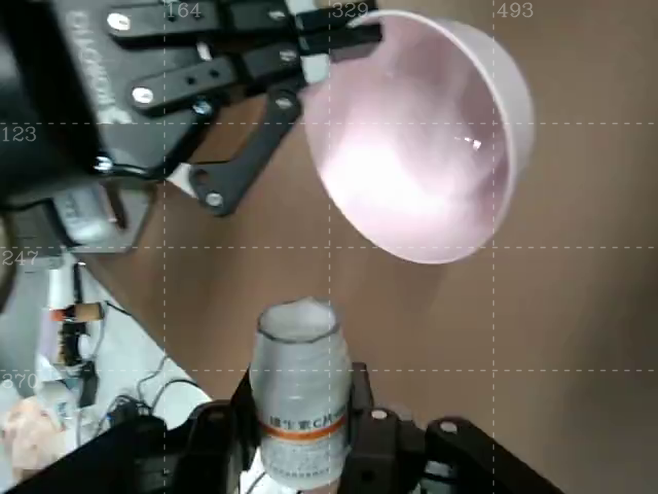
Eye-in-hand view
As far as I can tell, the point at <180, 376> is 71.5 centimetres from the camera.
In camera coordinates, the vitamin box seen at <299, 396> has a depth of 11.9 centimetres.
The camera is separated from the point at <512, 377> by 34.8 centimetres.
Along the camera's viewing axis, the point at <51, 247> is 75.3 centimetres out.
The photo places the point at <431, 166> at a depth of 21.4 centimetres.
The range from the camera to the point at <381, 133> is 21.9 centimetres.
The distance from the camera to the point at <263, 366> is 12.2 centimetres.
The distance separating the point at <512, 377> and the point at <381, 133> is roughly 25.4 centimetres.
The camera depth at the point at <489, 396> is 36.0 centimetres.
